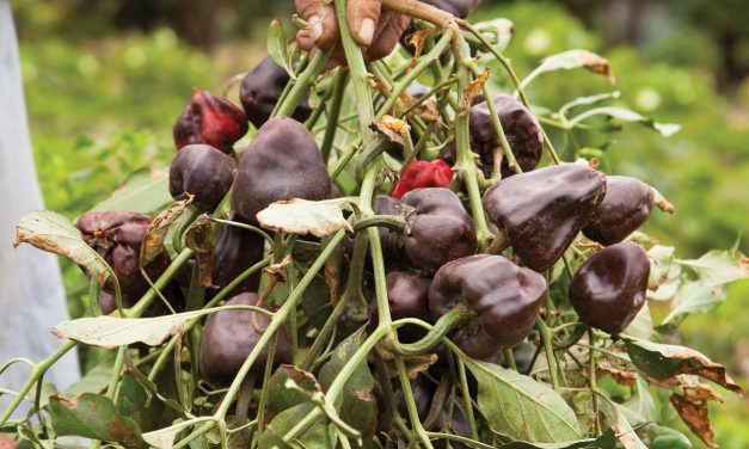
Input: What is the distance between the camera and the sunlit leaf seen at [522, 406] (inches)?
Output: about 31.9 inches
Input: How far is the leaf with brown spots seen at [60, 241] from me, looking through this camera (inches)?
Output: about 33.0 inches
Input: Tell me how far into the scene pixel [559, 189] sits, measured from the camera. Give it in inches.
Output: about 31.5 inches
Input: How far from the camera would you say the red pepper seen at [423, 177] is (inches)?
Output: about 34.4 inches
